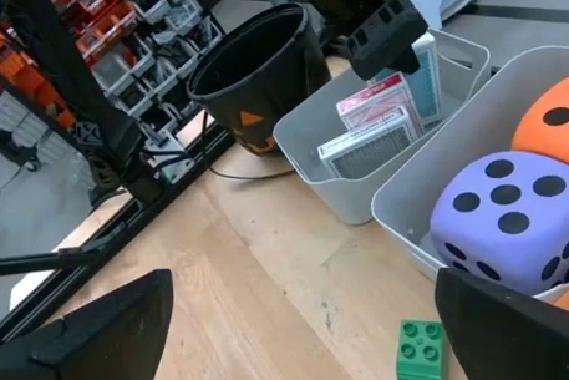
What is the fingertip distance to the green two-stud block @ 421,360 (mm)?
218
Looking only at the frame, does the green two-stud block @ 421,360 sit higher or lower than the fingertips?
lower
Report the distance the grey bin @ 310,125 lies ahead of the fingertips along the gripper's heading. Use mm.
372
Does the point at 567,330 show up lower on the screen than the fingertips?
yes
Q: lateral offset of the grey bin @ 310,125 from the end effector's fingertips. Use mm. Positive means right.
41
